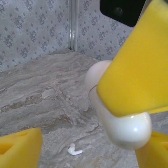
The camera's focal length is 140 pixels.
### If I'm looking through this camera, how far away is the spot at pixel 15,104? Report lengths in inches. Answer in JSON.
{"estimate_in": 15.8}

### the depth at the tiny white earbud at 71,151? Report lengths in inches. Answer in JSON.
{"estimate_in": 11.4}

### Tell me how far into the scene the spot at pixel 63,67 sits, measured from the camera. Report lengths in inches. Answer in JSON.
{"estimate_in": 24.0}

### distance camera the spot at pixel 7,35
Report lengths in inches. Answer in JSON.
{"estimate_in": 21.0}

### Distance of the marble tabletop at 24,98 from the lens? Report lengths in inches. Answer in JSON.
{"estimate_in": 16.7}

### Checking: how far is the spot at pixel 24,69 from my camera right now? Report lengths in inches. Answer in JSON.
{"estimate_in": 22.3}

